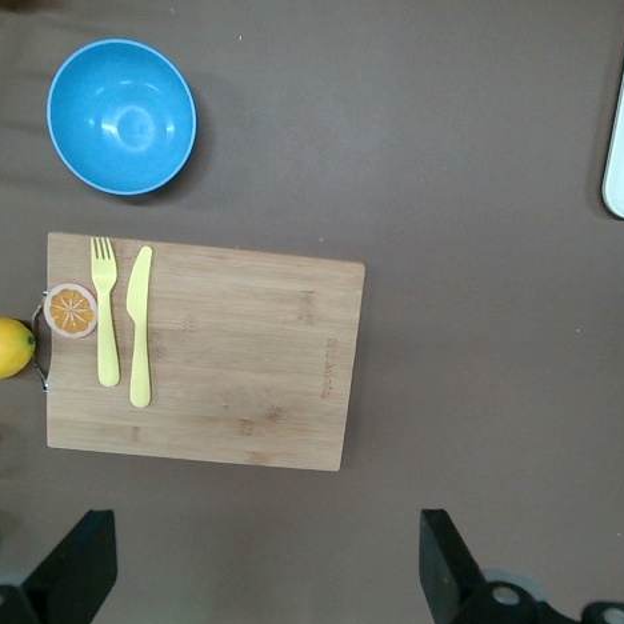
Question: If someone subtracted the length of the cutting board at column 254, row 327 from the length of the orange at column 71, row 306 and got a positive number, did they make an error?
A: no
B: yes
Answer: B

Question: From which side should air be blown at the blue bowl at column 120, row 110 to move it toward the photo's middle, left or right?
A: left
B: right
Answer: A

